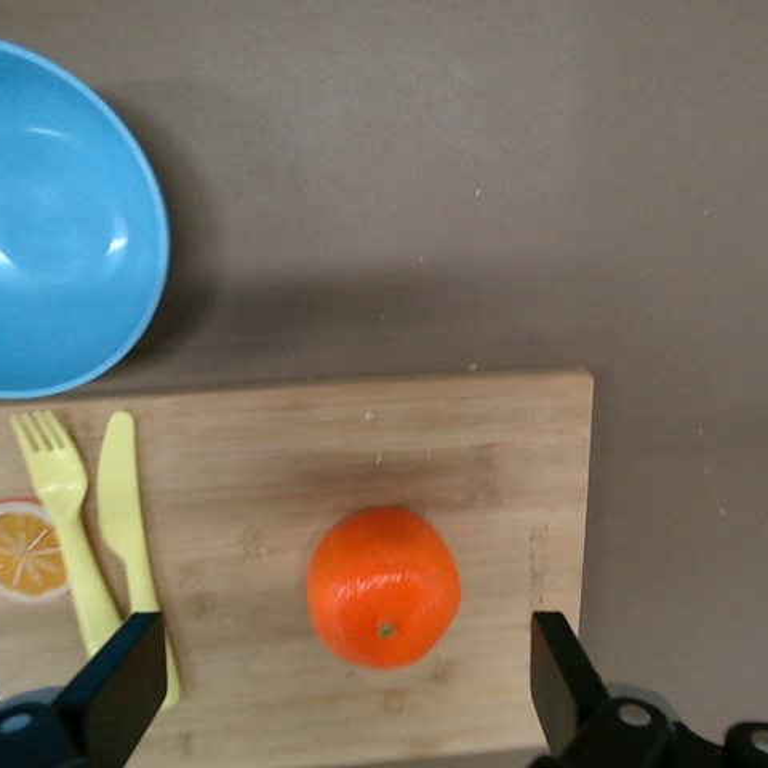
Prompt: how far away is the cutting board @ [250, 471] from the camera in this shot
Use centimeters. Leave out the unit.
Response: 31.4

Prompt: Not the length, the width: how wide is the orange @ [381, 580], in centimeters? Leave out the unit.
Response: 7.1

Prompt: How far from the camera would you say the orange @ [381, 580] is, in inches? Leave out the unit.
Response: 10.9

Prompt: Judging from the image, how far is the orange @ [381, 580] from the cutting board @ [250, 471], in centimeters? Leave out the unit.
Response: 8.8

